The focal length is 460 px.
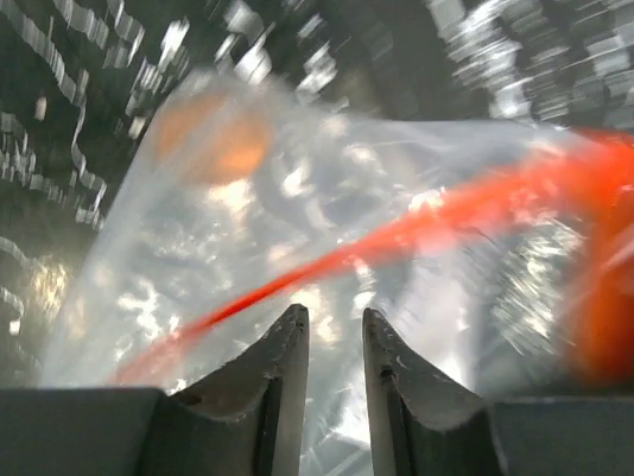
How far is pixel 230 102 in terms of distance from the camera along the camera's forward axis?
0.289 m

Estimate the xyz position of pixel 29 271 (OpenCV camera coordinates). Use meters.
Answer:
(-0.165, 0.019, 0.272)

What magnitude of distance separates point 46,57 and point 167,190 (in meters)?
0.092

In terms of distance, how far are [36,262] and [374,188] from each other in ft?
0.716

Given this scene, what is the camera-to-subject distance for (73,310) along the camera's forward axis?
0.282 metres

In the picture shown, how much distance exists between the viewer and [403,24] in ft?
1.027

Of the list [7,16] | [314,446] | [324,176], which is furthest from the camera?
[314,446]

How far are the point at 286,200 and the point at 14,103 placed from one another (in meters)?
0.159

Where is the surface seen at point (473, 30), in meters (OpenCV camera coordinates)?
(0.112, -0.149, 0.329)

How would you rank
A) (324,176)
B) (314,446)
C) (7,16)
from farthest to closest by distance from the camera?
(314,446) → (324,176) → (7,16)

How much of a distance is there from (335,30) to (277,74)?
4.8 centimetres

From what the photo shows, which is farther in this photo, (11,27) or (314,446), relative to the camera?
(314,446)

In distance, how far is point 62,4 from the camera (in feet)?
0.842

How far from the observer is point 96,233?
27.9cm

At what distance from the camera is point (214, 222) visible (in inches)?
11.80

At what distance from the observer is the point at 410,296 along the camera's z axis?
36.4cm

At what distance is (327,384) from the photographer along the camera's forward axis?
1.122ft

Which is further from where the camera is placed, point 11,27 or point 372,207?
point 372,207

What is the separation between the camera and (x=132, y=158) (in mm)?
278

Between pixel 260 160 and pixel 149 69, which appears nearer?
pixel 149 69

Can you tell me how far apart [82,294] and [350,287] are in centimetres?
17.8

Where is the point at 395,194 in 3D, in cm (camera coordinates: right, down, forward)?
(5.9, -3.2, 34.3)
